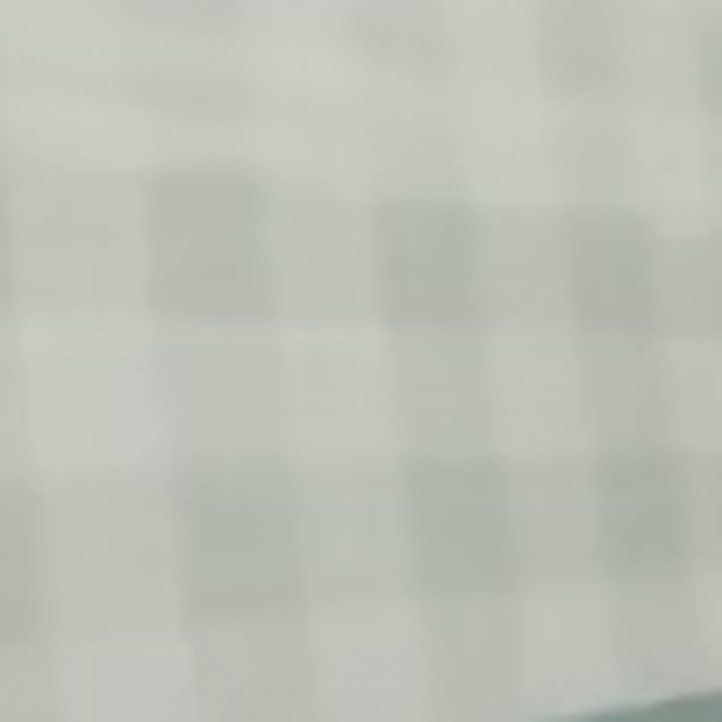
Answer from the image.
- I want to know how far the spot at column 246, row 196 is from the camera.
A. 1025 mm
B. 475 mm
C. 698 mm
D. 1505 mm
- B
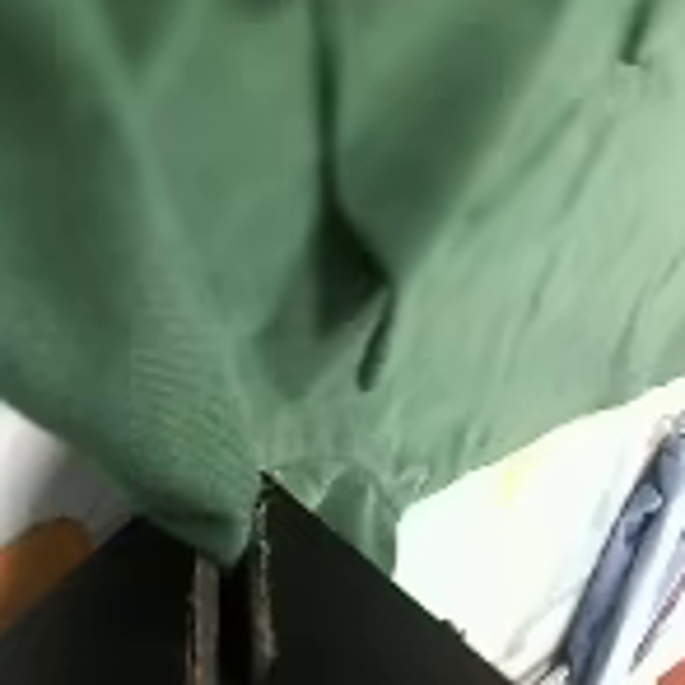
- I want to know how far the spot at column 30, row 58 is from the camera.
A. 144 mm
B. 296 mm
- A
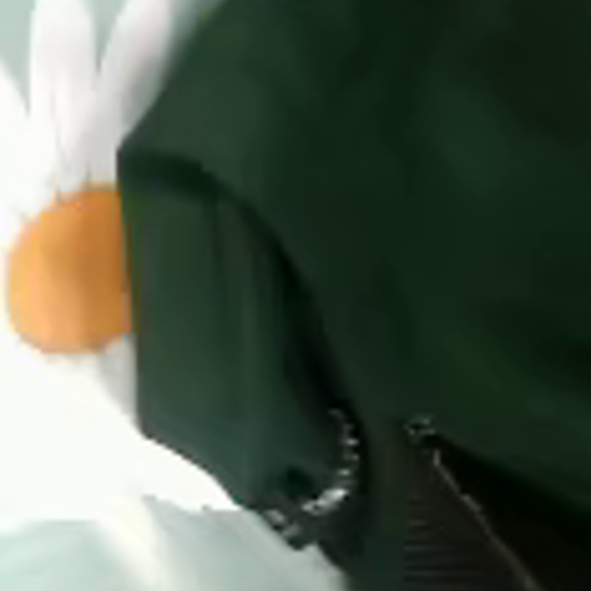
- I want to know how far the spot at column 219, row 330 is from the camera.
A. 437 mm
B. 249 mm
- B
